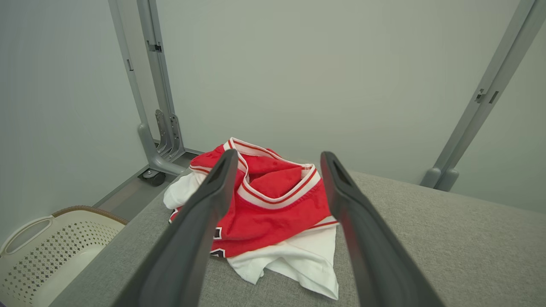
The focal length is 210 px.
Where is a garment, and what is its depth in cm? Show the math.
Position in the image: (273, 209)
Endpoints: (240, 277), (280, 156)
Size in the image = sqrt((280 - 240)**2 + (277 - 156)**2) = 127 px
Physical size ~ 14.7 cm
Distance from the camera = focal length * physical size / size in the image = 210 * 14.7 / 127 = 24.3 cm
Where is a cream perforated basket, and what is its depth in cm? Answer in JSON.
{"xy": [47, 247], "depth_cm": 41.9}
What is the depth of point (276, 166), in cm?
27.0
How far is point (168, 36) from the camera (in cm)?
59.9
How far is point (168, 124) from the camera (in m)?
0.746
